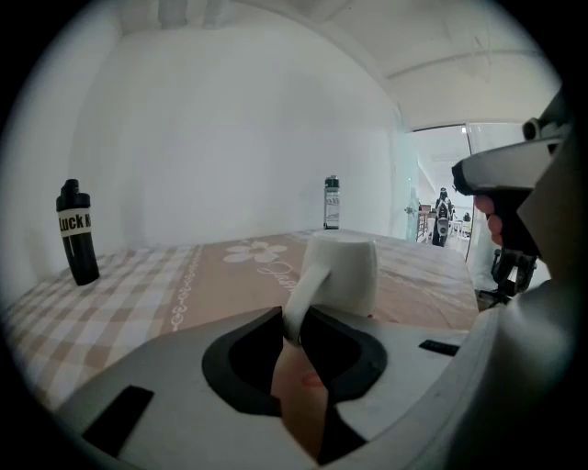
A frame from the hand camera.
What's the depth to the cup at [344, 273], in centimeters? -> 9.7 centimeters
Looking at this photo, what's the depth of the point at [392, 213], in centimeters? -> 124.4 centimeters
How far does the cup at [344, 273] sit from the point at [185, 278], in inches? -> 10.5 inches
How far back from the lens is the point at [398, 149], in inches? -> 47.1 inches
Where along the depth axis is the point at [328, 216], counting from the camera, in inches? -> 24.7 inches
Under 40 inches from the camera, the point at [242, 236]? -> Yes
